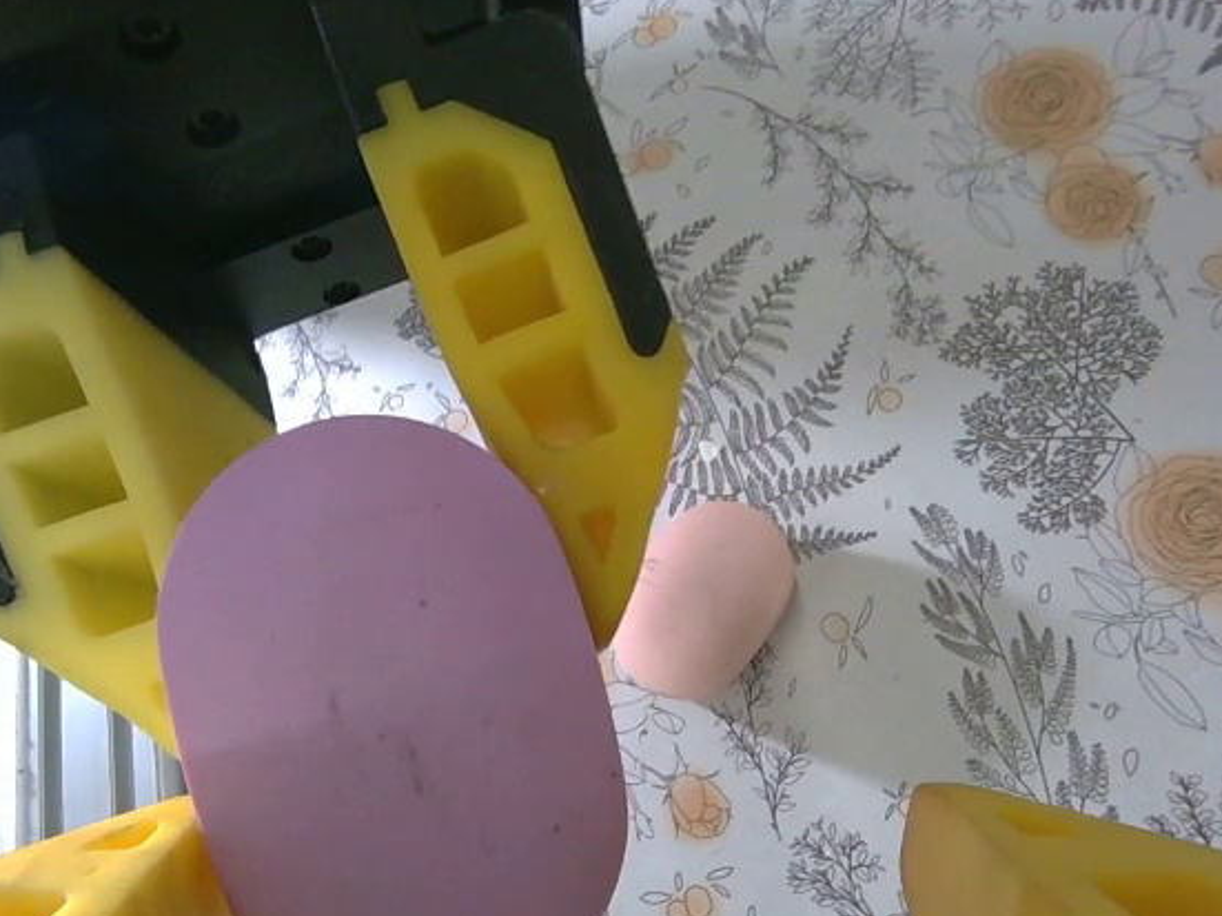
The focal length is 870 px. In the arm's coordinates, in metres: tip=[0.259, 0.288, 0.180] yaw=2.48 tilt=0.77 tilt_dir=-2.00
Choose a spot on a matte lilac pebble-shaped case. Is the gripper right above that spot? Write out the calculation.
Matte lilac pebble-shaped case: pixel (395, 730)
Where the gripper would land: (582, 832)
Gap right in the image ~ -0.013 m
Gap up in the image ~ 0.010 m
Image right, in the arm's axes = (cos(yaw), sin(yaw)) = (cos(2.48), sin(2.48)) = (-0.789, 0.614)
Image up, in the arm's axes = (-sin(yaw), cos(yaw)) = (-0.614, -0.789)
Move = gap right * image right + gap up * image up = -0.013 * (-0.789, 0.614) + 0.010 * (-0.614, -0.789) = (0.004, -0.016) m
Goal = tip + move = (0.259, 0.288) + (0.004, -0.016) = (0.263, 0.272) m
Distance to move = sqrt(0.004**2 + (-0.016)**2) = 0.016 m
Lined up (within 0.02 m)? 0.016 < 0.02, so yes
